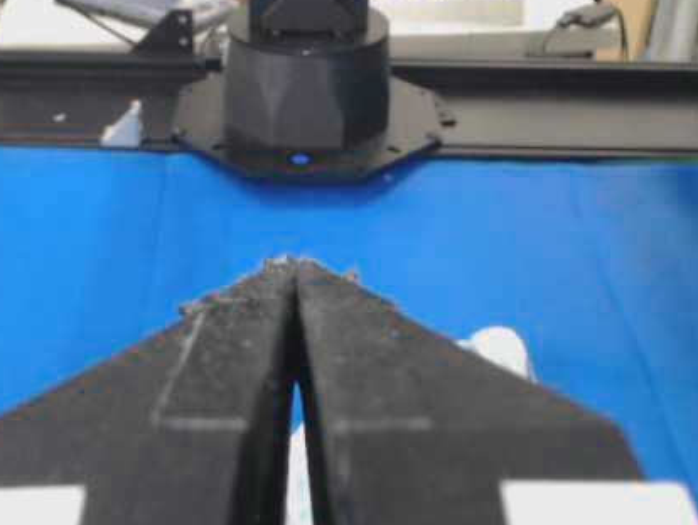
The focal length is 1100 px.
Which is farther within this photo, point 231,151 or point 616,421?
point 231,151

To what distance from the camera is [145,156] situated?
74.2 centimetres

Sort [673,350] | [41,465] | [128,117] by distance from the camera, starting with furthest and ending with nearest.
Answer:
[128,117] → [673,350] → [41,465]

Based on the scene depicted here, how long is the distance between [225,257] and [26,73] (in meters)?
0.31

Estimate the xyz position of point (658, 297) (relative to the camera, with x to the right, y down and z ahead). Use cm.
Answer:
(17.6, 2.0, 63.5)

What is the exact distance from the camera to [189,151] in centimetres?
74.8

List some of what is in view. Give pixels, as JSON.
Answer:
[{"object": "towel", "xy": [499, 350]}]

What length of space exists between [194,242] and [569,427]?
57.6 centimetres

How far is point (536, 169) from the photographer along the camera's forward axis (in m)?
0.75

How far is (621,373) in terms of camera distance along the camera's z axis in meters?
0.57

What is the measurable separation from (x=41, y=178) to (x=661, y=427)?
665 mm

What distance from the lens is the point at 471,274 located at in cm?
64.3

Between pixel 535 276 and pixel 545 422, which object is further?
pixel 535 276

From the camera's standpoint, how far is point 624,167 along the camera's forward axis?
0.76m

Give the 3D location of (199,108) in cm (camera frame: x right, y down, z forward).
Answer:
(-10.6, -10.9, 77.5)

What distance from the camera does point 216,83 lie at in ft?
2.65

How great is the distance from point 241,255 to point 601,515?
57.1cm

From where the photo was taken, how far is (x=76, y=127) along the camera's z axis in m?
0.78
